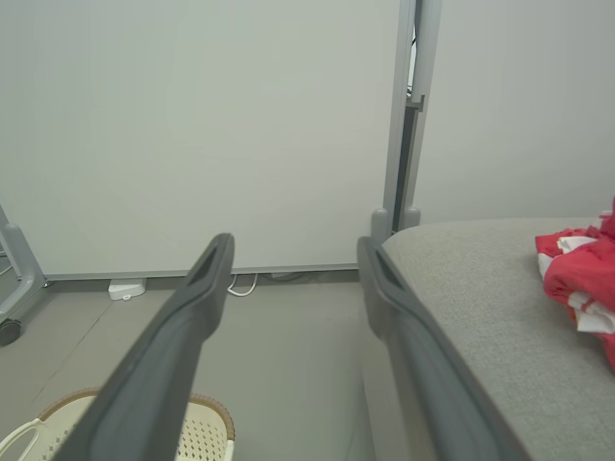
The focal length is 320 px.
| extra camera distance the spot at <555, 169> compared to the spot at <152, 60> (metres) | 0.128 |
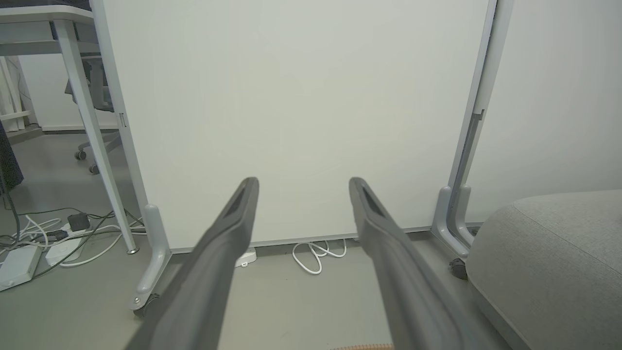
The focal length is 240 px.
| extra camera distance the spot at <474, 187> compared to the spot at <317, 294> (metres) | 0.144 |
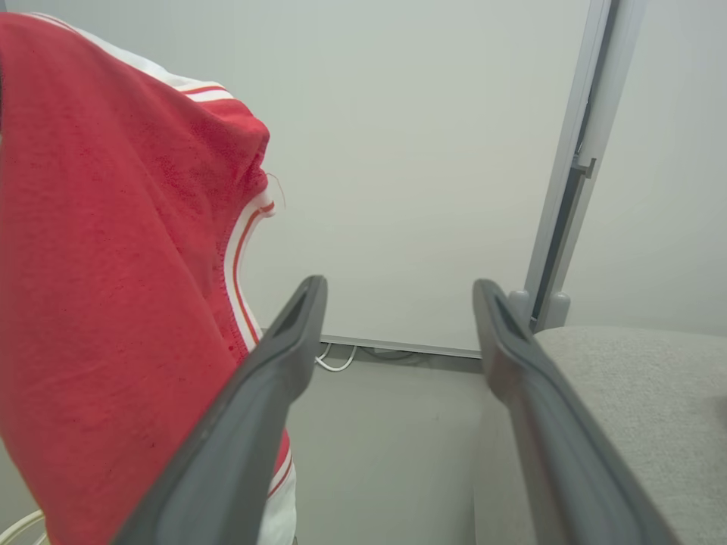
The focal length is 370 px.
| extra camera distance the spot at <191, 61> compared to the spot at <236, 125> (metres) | 0.423 |
